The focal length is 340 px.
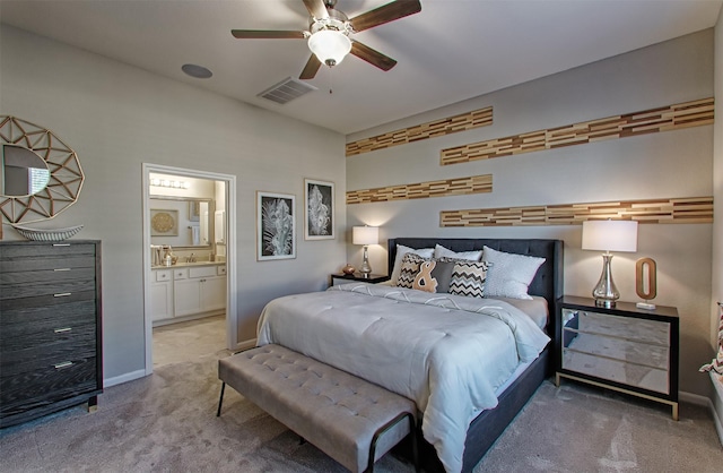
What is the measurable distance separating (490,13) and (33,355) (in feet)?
13.5

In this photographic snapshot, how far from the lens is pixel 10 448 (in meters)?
2.16

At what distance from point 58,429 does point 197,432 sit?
40.0 inches

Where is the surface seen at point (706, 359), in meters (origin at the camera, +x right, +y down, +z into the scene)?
(2.71, 0.96, 2.64)

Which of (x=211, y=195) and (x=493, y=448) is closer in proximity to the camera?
(x=493, y=448)

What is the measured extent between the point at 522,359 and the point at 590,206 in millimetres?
1793

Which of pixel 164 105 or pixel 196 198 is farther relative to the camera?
pixel 196 198

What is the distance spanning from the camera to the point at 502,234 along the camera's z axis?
378cm

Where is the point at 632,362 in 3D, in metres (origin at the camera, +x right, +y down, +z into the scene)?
(2.14, 1.00, 2.66)

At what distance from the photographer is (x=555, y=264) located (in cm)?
324

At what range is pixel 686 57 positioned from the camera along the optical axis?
275cm

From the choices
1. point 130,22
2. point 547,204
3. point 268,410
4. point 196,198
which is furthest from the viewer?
point 196,198

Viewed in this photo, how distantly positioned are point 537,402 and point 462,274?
3.91ft

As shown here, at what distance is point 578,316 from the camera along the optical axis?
2906mm

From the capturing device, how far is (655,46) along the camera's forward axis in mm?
2863

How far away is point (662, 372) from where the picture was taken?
99.3 inches

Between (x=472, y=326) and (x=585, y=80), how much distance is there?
8.98ft

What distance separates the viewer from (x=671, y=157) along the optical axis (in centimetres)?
282

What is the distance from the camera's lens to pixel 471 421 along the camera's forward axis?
1863mm

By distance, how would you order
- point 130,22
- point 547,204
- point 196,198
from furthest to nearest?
1. point 196,198
2. point 547,204
3. point 130,22

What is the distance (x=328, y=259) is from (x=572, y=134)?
346 cm

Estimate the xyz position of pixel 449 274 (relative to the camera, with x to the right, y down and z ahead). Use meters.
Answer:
(0.86, 0.37, 3.30)

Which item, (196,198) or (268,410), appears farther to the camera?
(196,198)
